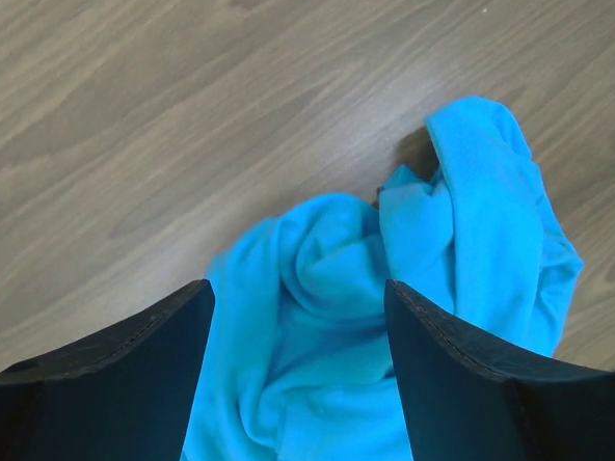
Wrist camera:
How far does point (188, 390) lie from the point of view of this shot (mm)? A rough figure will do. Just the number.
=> 121
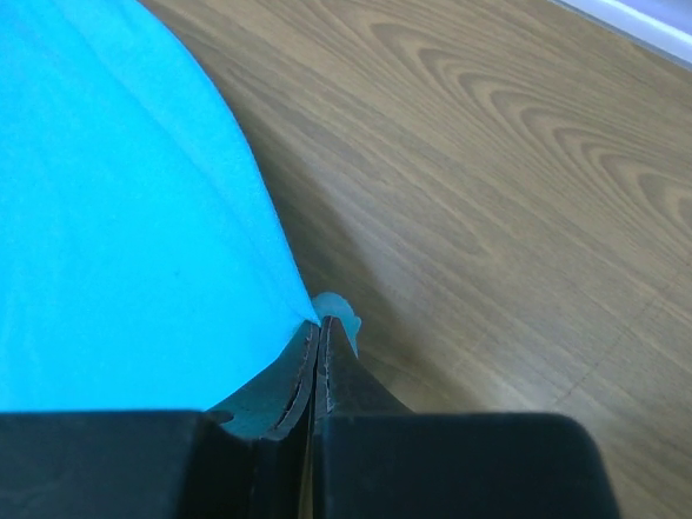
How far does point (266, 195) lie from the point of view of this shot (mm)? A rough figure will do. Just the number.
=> 257
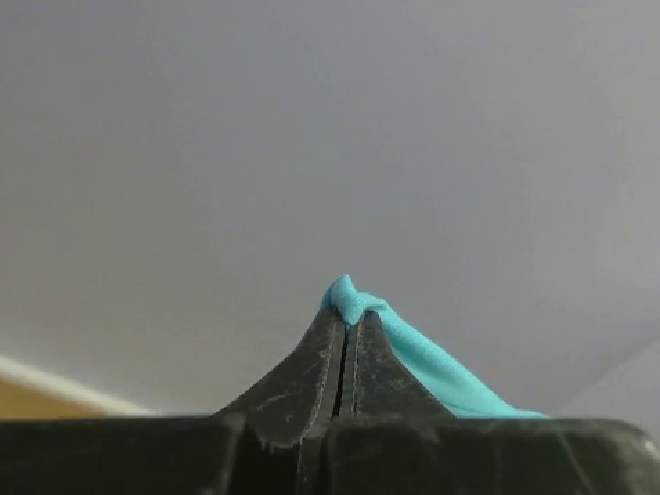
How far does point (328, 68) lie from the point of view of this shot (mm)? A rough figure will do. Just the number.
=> 514
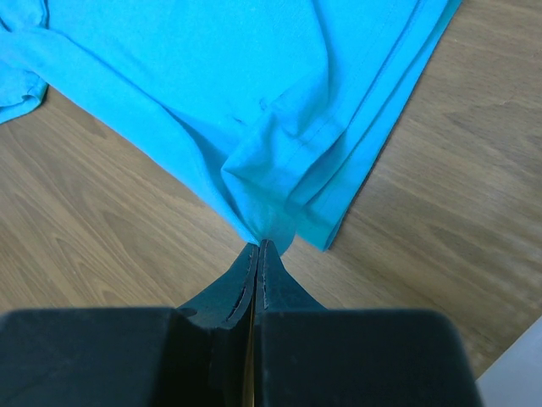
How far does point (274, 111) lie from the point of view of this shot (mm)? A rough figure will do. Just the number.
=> 207
